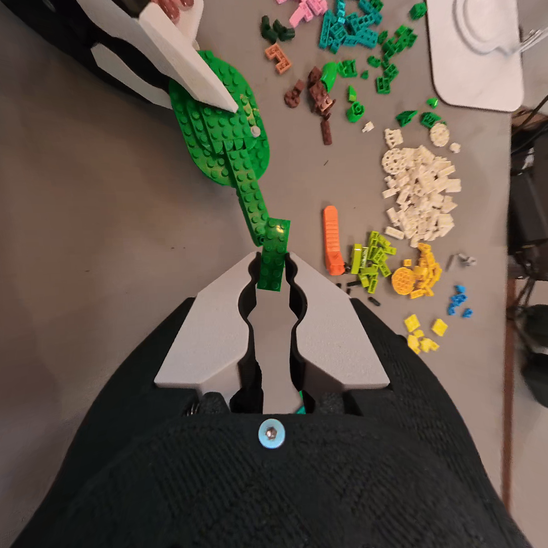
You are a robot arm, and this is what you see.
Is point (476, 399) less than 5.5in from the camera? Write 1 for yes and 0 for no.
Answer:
0
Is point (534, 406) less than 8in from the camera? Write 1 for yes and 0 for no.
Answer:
0
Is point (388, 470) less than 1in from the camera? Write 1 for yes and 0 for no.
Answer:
0
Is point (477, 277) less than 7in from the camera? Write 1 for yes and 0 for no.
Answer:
0
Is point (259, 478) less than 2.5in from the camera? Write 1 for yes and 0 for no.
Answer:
1
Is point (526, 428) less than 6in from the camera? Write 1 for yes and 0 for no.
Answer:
0
